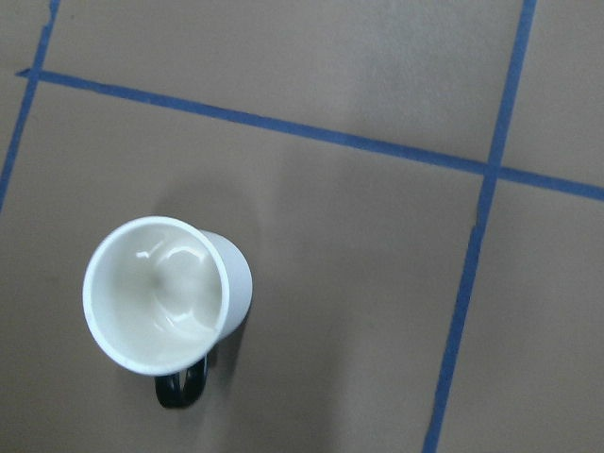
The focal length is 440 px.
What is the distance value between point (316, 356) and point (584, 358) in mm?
194

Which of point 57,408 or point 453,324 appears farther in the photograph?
point 57,408

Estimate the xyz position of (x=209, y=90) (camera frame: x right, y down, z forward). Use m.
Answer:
(-0.073, -0.107, 0.347)

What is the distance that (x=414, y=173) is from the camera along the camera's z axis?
328 mm

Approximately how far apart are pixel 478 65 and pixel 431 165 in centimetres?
8.2

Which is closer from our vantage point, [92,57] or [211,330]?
[211,330]

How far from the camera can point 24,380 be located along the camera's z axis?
14.19 inches

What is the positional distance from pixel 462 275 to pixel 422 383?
8.6 cm

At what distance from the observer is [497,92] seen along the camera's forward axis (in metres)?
0.321

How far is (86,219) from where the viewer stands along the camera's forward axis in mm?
357

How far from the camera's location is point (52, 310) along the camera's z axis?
35.9 cm

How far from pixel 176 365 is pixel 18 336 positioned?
7.29 inches

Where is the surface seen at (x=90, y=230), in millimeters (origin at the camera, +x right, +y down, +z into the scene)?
(-174, 5, 357)

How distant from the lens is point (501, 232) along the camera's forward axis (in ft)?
1.049

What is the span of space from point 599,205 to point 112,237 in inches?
13.27

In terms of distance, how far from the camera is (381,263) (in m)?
0.329

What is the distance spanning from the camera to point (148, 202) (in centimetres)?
35.1

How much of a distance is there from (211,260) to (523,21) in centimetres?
29.1

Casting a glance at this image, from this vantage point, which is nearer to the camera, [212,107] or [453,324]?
[453,324]

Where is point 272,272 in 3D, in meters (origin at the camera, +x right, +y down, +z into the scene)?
(-0.023, 0.037, 0.339)

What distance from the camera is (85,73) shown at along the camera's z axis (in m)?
0.359
